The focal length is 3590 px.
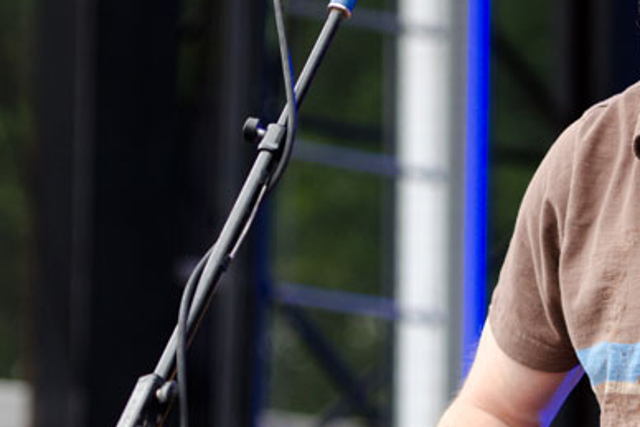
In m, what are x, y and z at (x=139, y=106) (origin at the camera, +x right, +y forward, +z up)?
(-0.59, 11.85, 0.35)

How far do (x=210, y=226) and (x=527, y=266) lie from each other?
7.50 meters

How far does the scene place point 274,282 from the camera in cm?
1127

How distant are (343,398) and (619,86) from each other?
3.24m

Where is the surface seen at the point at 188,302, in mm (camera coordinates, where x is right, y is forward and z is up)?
(-164, 4502, -111)

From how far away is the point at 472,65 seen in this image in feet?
33.0

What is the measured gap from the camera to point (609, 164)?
4.97 m

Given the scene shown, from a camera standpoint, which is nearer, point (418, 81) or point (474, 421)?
point (474, 421)

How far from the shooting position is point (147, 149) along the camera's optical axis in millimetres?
11917

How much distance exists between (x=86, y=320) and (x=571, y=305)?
6883mm

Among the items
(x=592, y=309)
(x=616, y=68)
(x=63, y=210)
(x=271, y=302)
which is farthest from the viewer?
(x=63, y=210)

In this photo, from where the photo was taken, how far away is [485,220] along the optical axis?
1018 centimetres

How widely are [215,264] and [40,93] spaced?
926 cm

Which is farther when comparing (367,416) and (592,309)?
(367,416)

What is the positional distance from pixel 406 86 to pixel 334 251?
23.2 m

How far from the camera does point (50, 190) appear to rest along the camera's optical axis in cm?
1365

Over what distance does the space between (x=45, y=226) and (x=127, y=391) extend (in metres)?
2.16

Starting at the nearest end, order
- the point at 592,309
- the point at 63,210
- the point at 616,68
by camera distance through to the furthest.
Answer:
1. the point at 592,309
2. the point at 616,68
3. the point at 63,210

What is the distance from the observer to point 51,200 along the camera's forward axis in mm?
13623

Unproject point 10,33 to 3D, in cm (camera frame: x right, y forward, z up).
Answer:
(-299, 3494, 174)

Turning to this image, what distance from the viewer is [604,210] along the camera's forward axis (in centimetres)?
487

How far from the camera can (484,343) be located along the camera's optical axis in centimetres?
548

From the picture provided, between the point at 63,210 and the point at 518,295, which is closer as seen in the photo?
the point at 518,295
